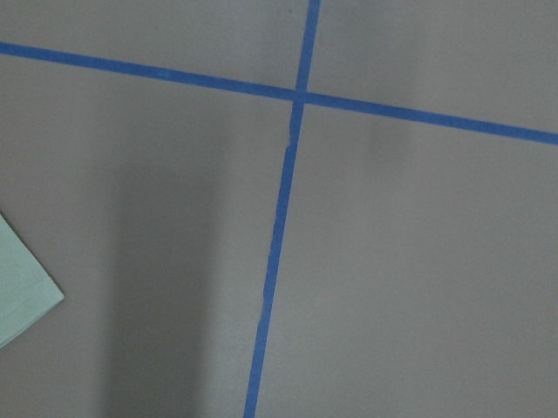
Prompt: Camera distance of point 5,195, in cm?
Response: about 35.5 centimetres

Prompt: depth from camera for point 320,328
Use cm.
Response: about 36.5 centimetres

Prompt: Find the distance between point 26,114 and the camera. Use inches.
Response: about 13.9 inches

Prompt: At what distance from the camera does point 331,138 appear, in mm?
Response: about 359 millimetres

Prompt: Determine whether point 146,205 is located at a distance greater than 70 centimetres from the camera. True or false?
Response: false

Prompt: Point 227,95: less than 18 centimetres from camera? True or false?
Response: false

